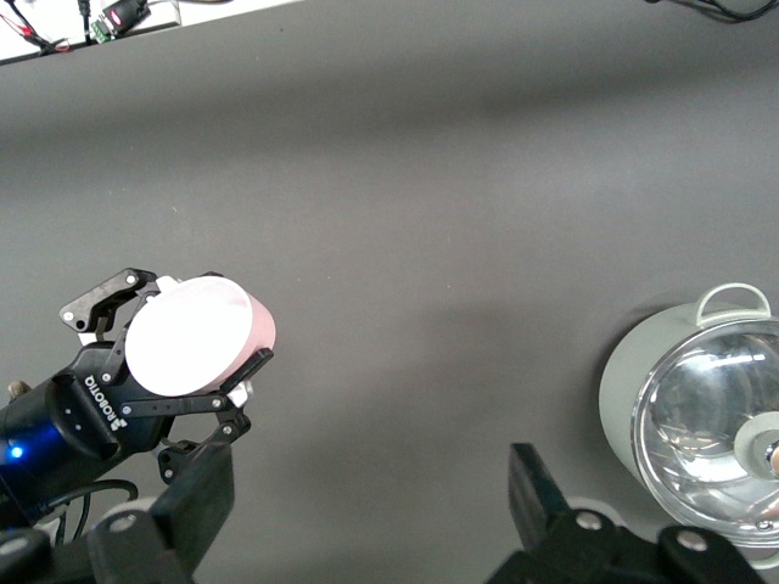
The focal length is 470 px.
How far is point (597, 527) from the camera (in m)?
0.105
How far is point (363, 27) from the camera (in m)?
0.618
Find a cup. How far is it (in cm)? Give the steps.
Pixel: (196, 347)
Edge pixels: (125, 338), (275, 333)
Apparent span = √((275 − 125)² + (338 − 333)²) = 150 px
Actual span ≈ 9.8 cm
Distance from the camera = focal length × actual span ÷ apparent span = 470 × 9.8 ÷ 150 = 30.7 cm
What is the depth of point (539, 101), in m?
0.597
